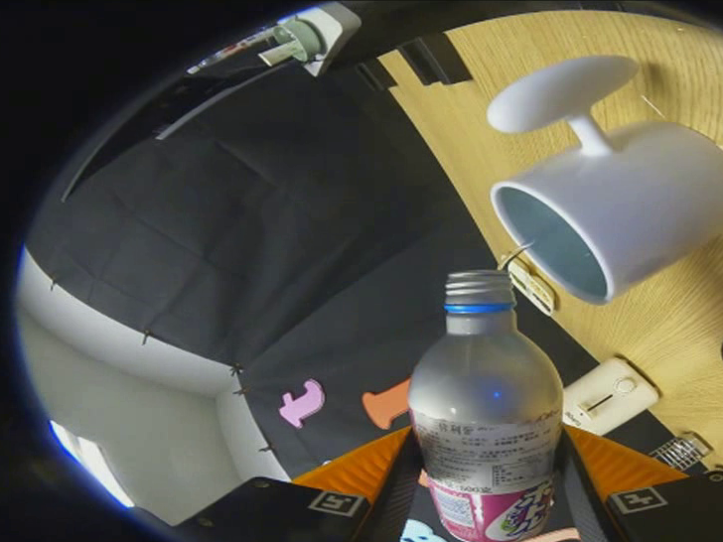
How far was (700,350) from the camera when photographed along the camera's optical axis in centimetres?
15.1

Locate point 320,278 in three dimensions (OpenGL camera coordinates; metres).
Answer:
(-0.125, -0.022, -0.975)

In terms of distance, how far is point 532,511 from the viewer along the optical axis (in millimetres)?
82

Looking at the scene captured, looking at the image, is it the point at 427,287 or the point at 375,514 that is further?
the point at 427,287

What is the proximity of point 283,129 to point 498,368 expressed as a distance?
0.68m

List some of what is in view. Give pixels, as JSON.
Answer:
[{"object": "white wall panel", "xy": [131, 383]}]

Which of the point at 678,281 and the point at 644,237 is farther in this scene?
the point at 678,281

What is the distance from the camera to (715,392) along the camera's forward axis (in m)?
0.14

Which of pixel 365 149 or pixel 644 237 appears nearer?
pixel 644 237

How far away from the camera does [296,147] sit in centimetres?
64.6

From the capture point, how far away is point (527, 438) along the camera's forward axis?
0.08 m

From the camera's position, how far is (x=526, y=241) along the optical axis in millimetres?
133

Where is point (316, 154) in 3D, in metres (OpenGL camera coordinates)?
(-0.117, 0.287, -0.667)

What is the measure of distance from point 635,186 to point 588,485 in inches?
4.40

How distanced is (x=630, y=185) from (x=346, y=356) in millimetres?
1039

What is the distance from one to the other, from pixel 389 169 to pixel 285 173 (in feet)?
0.79

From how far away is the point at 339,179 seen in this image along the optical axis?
73.0cm

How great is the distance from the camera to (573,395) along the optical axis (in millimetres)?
368
